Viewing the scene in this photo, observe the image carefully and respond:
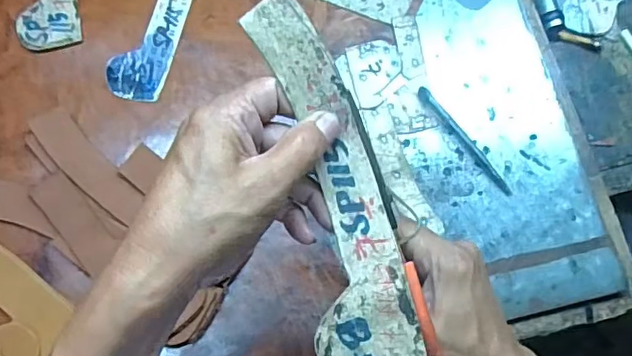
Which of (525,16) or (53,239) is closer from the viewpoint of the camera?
(53,239)

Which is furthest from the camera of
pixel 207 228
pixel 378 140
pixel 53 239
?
pixel 378 140

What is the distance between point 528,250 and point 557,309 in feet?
0.191

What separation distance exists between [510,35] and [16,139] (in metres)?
0.486

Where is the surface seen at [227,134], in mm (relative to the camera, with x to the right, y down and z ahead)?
(-41, -20, 262)

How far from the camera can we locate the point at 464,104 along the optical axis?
1.800ft

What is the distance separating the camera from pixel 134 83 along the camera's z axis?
518 mm

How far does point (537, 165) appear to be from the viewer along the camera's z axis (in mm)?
529

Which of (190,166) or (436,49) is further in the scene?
(436,49)

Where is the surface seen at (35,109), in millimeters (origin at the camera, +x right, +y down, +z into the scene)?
(-249, -61, 506)

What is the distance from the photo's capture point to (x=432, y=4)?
22.63 inches

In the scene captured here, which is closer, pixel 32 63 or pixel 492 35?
pixel 32 63

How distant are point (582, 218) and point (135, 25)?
46.0 centimetres

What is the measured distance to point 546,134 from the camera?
21.23 inches

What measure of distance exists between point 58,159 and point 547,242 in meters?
0.443

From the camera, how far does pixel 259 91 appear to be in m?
0.283

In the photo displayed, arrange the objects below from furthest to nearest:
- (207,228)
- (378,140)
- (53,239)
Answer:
(378,140)
(53,239)
(207,228)

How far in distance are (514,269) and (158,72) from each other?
0.377m

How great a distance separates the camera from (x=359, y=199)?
29.9cm

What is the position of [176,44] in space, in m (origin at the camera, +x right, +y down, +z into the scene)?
(-0.131, -0.126, 0.534)

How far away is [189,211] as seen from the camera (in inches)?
9.71

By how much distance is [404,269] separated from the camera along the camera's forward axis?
0.289 m

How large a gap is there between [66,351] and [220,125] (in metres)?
0.119
